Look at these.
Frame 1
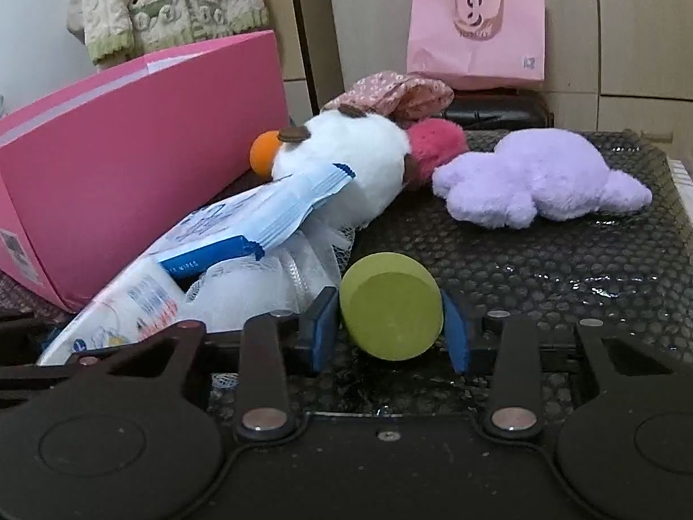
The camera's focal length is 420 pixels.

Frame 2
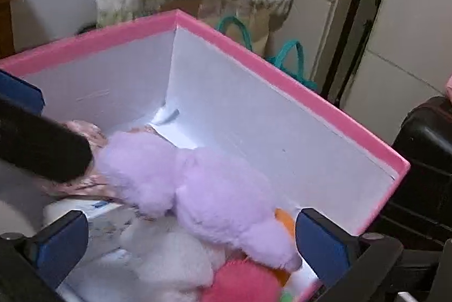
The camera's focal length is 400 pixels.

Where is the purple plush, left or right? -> Left
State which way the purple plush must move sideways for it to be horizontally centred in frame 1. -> Left
